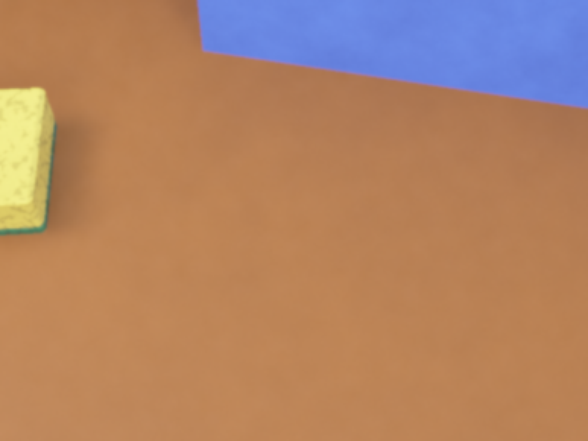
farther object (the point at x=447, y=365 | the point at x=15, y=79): the point at x=15, y=79
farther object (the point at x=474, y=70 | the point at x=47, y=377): the point at x=474, y=70
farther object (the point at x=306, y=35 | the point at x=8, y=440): the point at x=306, y=35
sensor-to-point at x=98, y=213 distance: 438 mm
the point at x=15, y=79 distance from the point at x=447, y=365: 277 mm
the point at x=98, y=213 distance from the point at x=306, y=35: 145 mm
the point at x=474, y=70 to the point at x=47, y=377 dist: 268 mm
